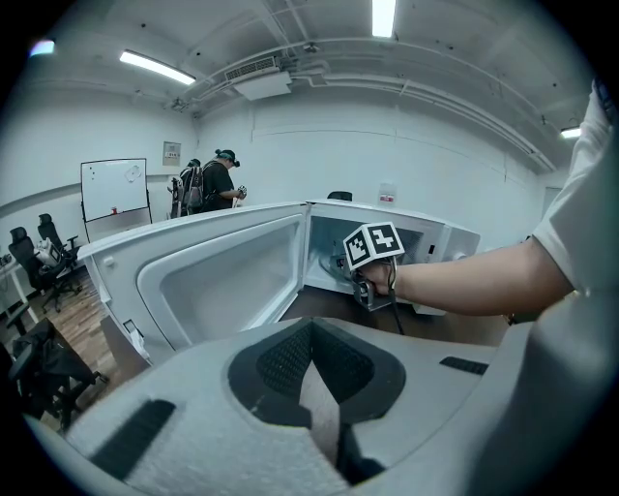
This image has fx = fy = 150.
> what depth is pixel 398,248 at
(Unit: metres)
0.231 m
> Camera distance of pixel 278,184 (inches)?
99.0 in
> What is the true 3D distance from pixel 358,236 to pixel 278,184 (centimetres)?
260.9 cm
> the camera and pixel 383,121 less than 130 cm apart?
No
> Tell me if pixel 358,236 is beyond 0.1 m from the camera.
Yes
